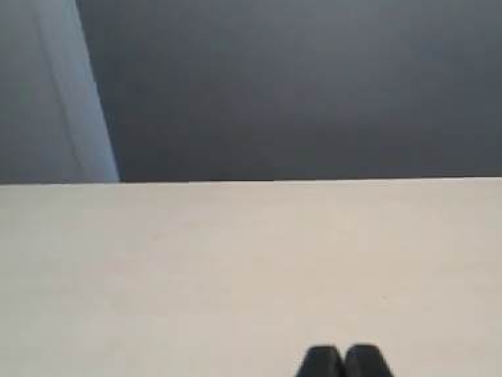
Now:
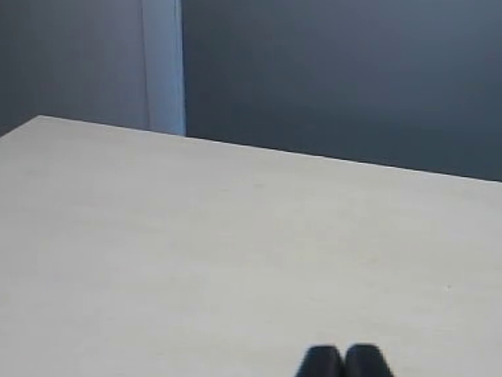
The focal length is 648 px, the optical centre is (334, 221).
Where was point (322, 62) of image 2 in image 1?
[244, 81]
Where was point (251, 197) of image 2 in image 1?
[189, 237]
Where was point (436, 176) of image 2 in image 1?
[366, 182]
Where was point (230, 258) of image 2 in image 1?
[175, 306]
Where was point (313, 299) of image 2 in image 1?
[260, 334]
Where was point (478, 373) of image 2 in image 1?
out of view
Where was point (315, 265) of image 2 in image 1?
[258, 298]
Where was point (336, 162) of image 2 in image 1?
[268, 184]
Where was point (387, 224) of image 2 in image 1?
[324, 241]
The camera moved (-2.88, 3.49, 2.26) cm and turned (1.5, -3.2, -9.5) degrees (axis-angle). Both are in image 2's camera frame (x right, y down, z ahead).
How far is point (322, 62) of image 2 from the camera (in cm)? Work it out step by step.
Same point in image 1: (244, 81)
Lens distortion: small
With the camera's turn undone = (244, 81) rotated by (-1.5, 3.2, 9.5) degrees = (303, 89)
Parallax in y = 89 - 62 = 27 px
Pixels from centre = 89 - 221 = -132 px
Depth = (focal length × move down - pixels from centre × move ahead) / parallax = (648 × 3.49 - (-132) × 2.26) / 27 = (2261.52 - (-298.32)) / 27 = 2559.84 / 27 = 94.8 cm
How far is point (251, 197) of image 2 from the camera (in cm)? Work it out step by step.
Same point in image 1: (189, 237)
Lens distortion: small
With the camera's turn undone = (189, 237) rotated by (-1.5, 3.2, 9.5) degrees = (224, 233)
Parallax in y = 233 - 197 = 36 px
Pixels from centre = 233 - 221 = 12 px
Depth = (focal length × move down - pixels from centre × move ahead) / parallax = (648 × 3.49 - 12 × 2.26) / 36 = (2261.52 - 27.12) / 36 = 2234.4 / 36 = 62.1 cm
